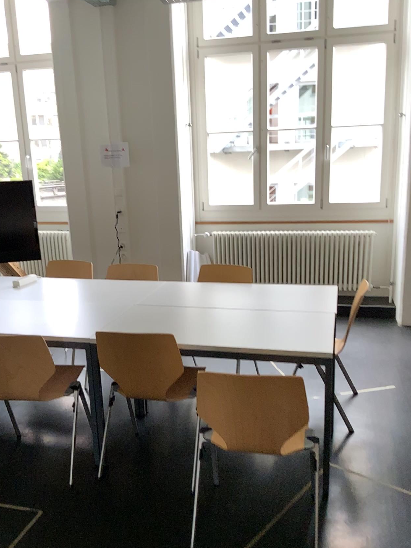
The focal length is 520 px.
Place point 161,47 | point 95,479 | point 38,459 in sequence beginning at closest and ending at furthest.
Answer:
point 95,479 → point 38,459 → point 161,47

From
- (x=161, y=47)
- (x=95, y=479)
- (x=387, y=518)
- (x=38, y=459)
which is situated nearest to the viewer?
(x=387, y=518)

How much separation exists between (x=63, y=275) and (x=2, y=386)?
1.57 metres

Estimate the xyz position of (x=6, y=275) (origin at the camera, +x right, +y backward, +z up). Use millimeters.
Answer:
(-1532, -4029, -14)

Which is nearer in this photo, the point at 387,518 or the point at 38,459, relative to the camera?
the point at 387,518

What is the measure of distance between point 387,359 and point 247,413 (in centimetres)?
242

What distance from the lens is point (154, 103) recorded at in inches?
193

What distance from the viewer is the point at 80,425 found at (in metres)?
3.13

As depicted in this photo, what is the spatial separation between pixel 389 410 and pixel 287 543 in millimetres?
1369

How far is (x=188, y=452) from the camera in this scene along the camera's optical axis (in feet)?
9.38

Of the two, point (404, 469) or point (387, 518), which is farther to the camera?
point (404, 469)

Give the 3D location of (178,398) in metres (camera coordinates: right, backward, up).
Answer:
(-0.14, -2.65, -0.63)

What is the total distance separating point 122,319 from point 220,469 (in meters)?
0.98

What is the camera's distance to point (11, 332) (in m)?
2.79

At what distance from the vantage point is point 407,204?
4.56 m

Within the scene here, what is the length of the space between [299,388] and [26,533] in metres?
1.37

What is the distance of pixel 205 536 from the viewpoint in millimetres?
2246

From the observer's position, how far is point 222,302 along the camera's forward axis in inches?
123

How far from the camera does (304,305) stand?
9.87 ft

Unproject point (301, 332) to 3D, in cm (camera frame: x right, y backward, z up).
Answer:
(49, -264, -29)

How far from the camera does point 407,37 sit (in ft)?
14.5

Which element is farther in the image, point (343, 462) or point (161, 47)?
point (161, 47)

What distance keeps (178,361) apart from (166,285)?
1073 millimetres
